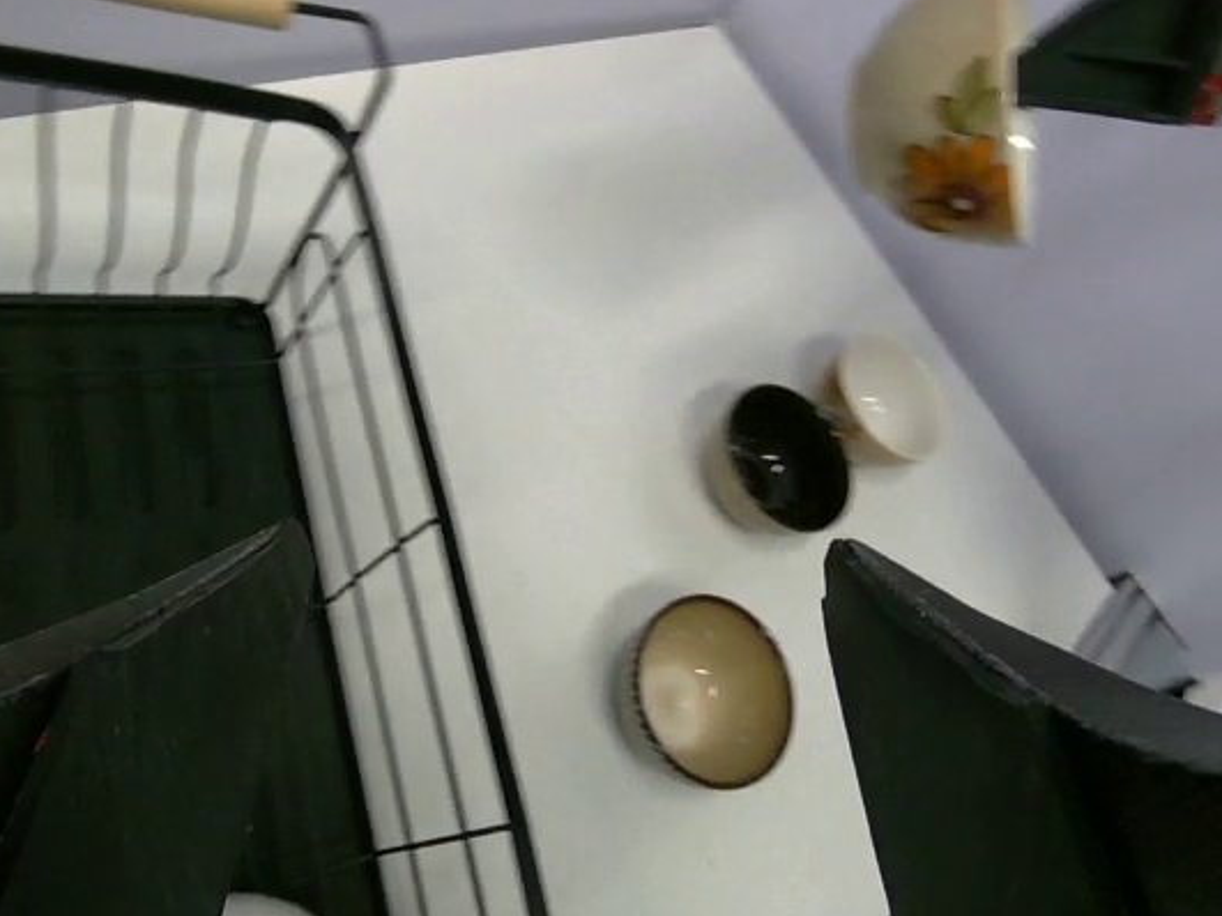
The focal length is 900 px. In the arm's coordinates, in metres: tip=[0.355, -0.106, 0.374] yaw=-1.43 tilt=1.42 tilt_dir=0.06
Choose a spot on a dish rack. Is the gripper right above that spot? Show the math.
Dish rack: at (139, 360)
Where the gripper would land: (239, 808)
Offset right in the image ≈ -0.096 m
Offset up in the image ≈ 0.208 m
Image right, in the arm's axes = (cos(yaw), sin(yaw)) = (cos(-1.43), sin(-1.43)) = (0.140, -0.990)
Image up, in the arm's axes = (-sin(yaw), cos(yaw)) = (0.990, 0.140)
Move = offset right × image right + offset up × image up = -0.096 × (0.140, -0.990) + 0.208 × (0.990, 0.140) = (0.192, 0.124) m
Target = tip + move = (0.355, -0.106) + (0.192, 0.124) = (0.547, 0.018) m
Length of the move = √(0.192² + 0.124²) = 0.229 m
Lined up (within 0.02 m)? 0.229 ≥ 0.02, so no
